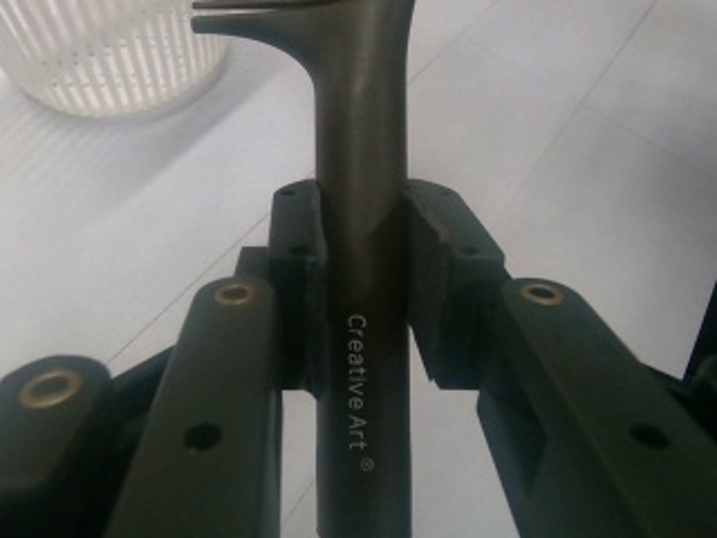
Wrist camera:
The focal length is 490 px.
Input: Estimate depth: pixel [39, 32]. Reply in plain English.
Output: The camera is 0.193 meters from pixel [39, 32].
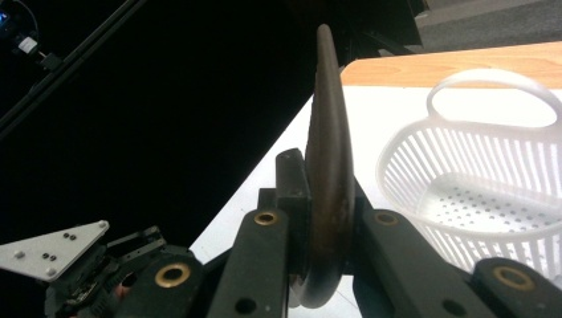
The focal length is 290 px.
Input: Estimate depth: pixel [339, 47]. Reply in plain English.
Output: The camera is 1.499 meters from pixel [339, 47].
